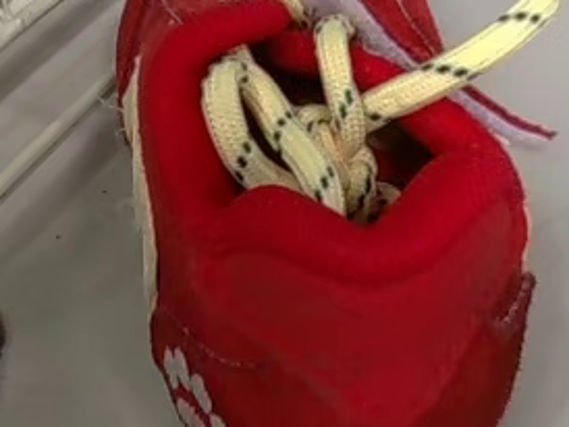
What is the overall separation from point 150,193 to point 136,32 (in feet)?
0.151

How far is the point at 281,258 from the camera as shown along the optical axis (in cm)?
9.4

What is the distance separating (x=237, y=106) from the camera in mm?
113

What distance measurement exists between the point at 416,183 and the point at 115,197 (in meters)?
0.094

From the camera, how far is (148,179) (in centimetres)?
11.5

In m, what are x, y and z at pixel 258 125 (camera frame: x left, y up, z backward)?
(0.004, 0.012, -0.116)

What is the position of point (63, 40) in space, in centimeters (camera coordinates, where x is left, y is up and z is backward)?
(6.1, 4.7, -22.0)

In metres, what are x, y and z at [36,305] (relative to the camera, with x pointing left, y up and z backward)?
(0.050, -0.019, -0.159)

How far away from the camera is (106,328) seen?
15.6 centimetres

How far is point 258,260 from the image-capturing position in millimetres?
96

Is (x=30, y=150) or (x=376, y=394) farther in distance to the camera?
(x=30, y=150)

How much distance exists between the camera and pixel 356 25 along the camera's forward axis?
0.124 m

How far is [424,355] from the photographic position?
9.8 cm

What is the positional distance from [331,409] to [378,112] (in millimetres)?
43

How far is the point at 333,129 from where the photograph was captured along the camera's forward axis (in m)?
0.118

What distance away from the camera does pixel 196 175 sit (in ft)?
0.356

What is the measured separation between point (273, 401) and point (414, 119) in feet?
0.148

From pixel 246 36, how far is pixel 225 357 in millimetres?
47

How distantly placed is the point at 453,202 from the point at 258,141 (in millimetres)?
31
